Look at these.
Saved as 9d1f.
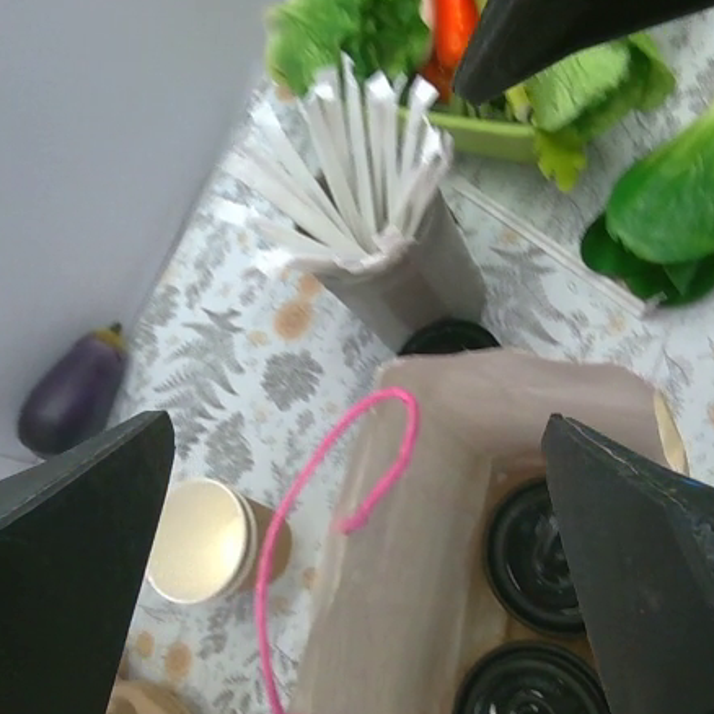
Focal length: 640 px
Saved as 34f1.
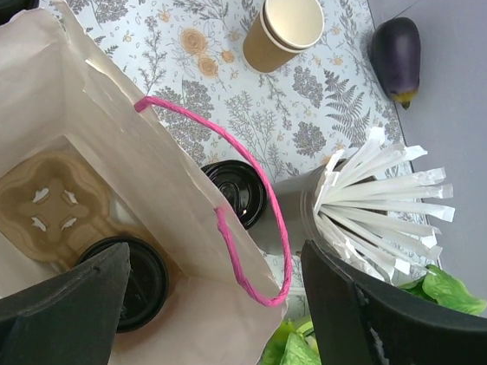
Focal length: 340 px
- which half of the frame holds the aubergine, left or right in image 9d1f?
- left
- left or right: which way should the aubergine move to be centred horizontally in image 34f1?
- left
